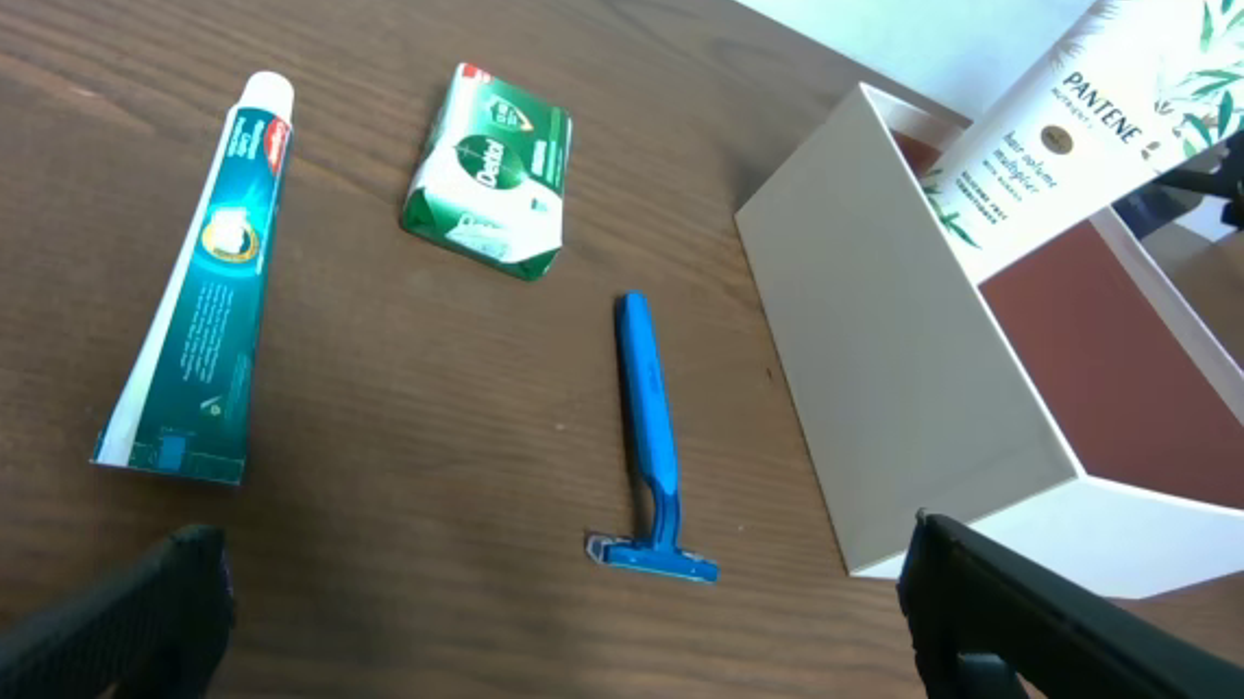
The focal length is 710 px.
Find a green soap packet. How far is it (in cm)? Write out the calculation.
Position in the image: (486, 194)
Edge pixels: (428, 144), (563, 198)
Span in the image = √((563 - 428)² + (198 - 144)²) = 145 px
Physical span ≈ 5.5 cm
Distance from the camera = focal length × physical span / span in the image = 710 × 5.5 / 145 = 26.9 cm
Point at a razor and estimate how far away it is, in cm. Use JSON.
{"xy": [650, 556], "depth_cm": 21.7}
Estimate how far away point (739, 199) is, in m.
0.39
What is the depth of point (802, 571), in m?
0.26
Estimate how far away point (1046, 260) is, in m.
0.41
